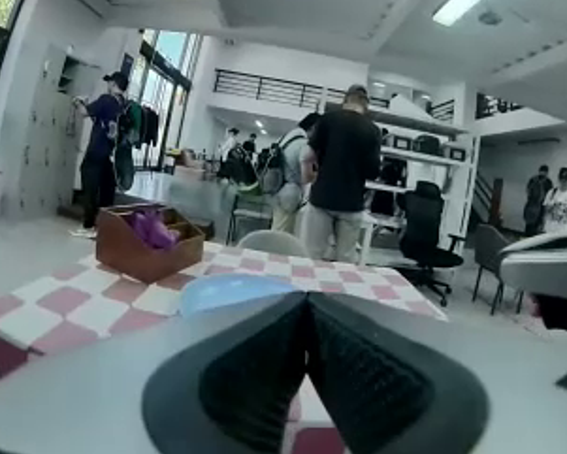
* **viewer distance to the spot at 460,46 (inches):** 103.9
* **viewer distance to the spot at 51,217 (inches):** 110.5
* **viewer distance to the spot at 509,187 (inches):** 182.2
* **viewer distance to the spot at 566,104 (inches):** 122.1
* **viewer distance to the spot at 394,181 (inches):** 124.7
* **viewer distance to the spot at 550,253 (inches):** 6.7
